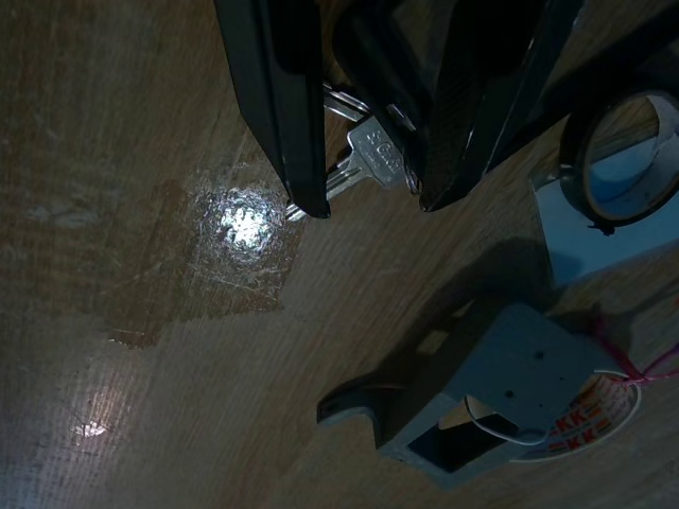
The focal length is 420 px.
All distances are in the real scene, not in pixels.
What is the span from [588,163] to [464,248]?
53 mm

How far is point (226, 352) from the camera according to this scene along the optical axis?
0.626 feet

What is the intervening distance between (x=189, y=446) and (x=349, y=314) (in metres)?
0.13

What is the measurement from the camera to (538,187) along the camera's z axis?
0.16 m

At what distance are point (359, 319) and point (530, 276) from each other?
79mm

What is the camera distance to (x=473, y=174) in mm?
85

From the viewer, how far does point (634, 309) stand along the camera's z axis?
21.0 cm

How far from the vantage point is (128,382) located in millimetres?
193

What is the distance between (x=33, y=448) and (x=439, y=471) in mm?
213

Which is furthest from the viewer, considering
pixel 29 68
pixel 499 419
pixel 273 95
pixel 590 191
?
pixel 499 419

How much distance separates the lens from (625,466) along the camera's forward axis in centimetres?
33.0

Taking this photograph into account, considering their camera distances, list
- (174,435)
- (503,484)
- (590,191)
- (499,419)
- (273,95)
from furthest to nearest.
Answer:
(503,484) > (174,435) > (499,419) > (590,191) > (273,95)

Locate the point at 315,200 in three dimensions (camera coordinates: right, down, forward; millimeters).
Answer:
(-7, -14, 95)

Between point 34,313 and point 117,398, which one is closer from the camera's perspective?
point 34,313

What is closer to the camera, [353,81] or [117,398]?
[353,81]

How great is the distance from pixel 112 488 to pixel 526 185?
11.26 inches

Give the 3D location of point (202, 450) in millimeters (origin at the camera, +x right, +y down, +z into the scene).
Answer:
(-83, 110, 237)

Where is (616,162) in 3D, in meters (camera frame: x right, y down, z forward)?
(0.102, -0.037, 0.155)

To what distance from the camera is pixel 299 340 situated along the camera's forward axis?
192mm

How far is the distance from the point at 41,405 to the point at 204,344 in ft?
0.30

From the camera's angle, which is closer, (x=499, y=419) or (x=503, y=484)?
(x=499, y=419)

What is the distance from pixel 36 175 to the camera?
5.14 inches

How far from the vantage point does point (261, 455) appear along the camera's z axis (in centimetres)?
24.8
